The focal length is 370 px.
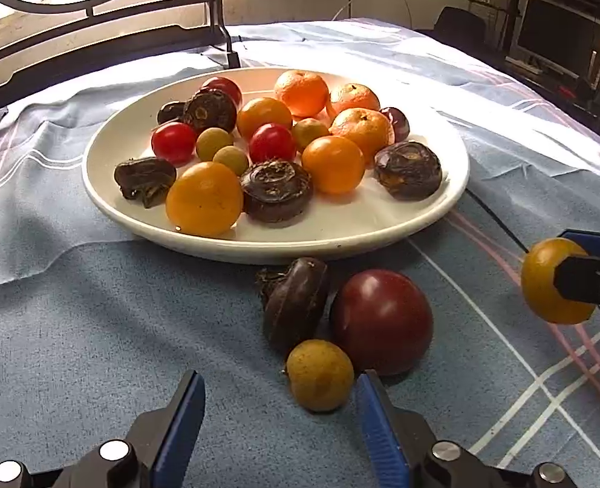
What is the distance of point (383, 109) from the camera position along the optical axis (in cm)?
27.5

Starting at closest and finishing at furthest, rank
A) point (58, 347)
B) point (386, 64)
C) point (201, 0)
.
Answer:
point (58, 347)
point (201, 0)
point (386, 64)

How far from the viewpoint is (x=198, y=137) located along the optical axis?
23.6 centimetres

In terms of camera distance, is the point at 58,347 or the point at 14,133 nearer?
the point at 58,347

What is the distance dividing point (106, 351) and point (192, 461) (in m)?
0.065

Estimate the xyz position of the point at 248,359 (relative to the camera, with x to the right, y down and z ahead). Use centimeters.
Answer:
(-2.1, 4.7, 14.4)

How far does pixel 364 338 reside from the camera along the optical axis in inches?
5.09

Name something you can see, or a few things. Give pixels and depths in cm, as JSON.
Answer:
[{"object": "small yellow-green fruit", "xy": [320, 375], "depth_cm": 12.3}]

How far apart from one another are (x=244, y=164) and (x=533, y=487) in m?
0.211

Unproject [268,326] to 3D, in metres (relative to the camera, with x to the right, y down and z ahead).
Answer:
(-0.012, 0.031, 0.136)

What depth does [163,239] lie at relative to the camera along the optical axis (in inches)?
5.99

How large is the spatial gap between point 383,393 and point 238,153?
17.0 centimetres

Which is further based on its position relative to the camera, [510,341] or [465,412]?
[510,341]

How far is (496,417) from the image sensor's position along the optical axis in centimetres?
12.7

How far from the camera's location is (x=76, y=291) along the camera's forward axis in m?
0.163

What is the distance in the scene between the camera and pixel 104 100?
38.0cm

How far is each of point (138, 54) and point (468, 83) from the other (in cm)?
46.3

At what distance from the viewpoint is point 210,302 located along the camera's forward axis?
164 millimetres
